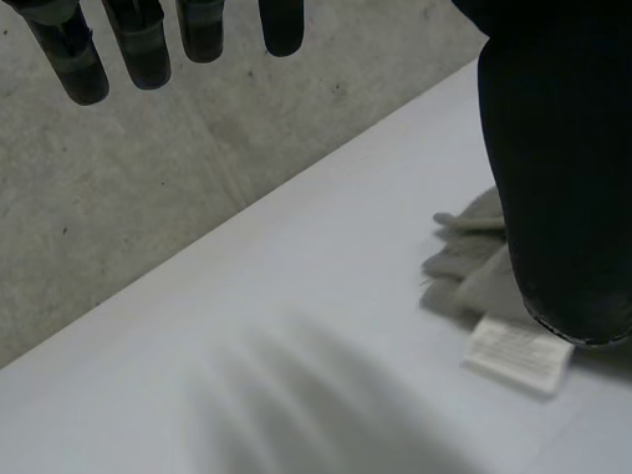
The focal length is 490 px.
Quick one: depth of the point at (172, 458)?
approximately 26.4 cm
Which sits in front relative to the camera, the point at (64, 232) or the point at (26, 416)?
the point at (26, 416)
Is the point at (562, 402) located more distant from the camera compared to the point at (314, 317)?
no
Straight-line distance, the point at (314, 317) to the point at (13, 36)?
approximately 48.0 cm
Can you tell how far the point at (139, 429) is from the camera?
approximately 30.5 cm
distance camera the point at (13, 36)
approximately 52.8 cm
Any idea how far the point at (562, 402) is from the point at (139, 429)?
approximately 24.5 cm
